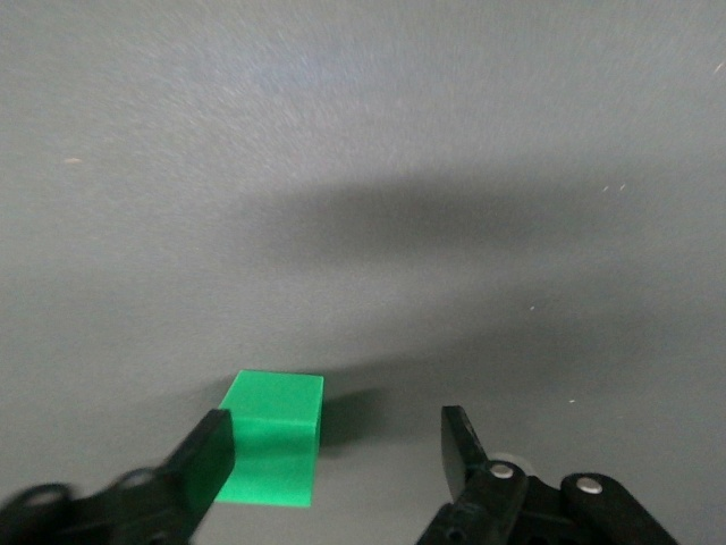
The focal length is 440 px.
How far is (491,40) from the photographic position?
148 mm

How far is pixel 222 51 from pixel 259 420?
12.5cm

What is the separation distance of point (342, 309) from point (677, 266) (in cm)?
13.1

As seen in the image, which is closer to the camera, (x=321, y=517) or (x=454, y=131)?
(x=454, y=131)

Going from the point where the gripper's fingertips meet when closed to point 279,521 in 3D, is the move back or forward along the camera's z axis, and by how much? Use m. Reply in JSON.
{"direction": "forward", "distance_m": 0.030}

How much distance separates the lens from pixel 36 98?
150 millimetres

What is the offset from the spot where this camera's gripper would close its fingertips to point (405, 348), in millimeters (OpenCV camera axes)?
(26, -34, 11)

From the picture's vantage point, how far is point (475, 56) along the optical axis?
0.488 ft

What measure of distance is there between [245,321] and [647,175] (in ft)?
0.525

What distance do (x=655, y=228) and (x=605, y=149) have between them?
3.7 centimetres

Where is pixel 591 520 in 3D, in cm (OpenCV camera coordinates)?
(4.7, 5.1, 9.1)

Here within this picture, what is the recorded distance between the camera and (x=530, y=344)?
175 mm

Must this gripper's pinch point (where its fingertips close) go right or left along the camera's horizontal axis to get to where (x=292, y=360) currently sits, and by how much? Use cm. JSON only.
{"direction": "left", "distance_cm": 1.9}

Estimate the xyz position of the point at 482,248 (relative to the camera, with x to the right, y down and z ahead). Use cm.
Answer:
(4.4, -1.1, 16.5)

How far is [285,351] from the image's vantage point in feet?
0.572

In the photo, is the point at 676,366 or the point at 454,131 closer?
the point at 454,131

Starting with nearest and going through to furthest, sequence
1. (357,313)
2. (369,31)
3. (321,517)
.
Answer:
(369,31)
(357,313)
(321,517)

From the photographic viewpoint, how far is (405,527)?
0.643 ft

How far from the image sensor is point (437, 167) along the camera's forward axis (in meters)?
0.158

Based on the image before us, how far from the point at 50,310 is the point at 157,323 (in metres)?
0.041

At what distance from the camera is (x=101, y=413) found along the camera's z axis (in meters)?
0.180

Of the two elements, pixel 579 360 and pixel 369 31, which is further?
pixel 579 360

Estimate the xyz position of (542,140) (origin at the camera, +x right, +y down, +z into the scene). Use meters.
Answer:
(0.063, -0.049, 0.156)

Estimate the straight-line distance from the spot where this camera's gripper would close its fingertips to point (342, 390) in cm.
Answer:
2.2

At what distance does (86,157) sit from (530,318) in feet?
0.574

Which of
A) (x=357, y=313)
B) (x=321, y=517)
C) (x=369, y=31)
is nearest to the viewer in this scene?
(x=369, y=31)

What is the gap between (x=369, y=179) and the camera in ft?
0.520
